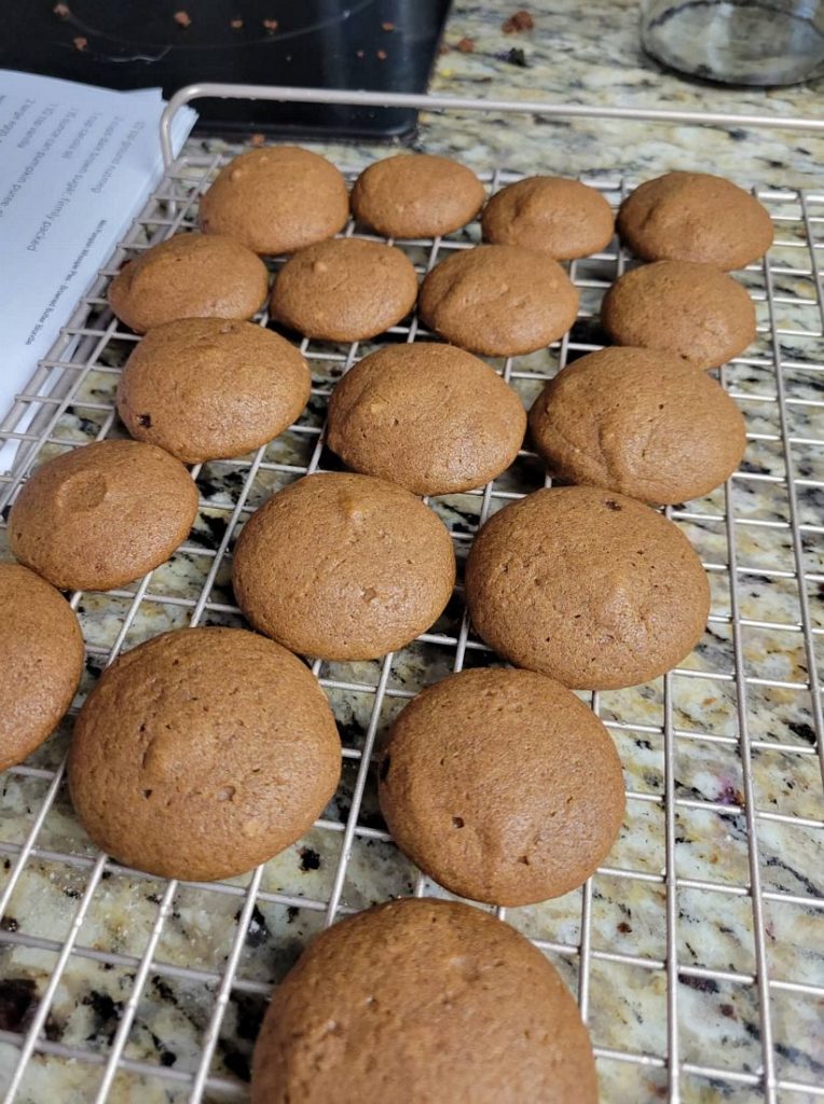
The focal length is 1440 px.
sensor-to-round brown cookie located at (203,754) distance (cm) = 33.3
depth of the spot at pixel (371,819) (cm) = 34.6
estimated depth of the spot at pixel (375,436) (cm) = 41.1
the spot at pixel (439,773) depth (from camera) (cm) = 33.4
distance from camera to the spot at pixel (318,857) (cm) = 34.1
